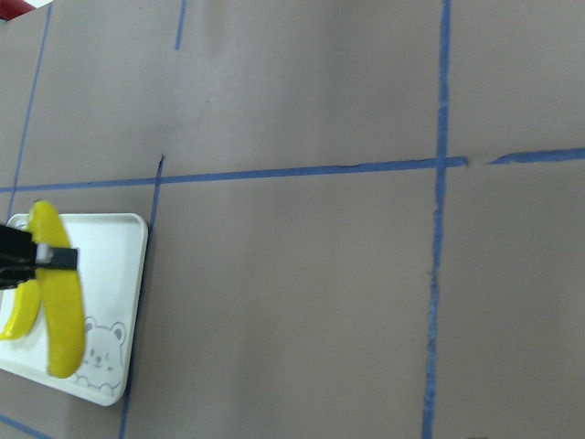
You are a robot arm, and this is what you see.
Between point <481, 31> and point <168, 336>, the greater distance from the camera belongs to point <168, 336>.
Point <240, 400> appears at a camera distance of 19.2 inches.
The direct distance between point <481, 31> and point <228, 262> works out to 14.9 inches.
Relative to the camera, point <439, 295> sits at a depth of 15.7 inches.
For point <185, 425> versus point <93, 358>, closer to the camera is point <185, 425>.
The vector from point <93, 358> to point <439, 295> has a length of 19.8 inches.
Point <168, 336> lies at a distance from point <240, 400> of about 5.4 inches.
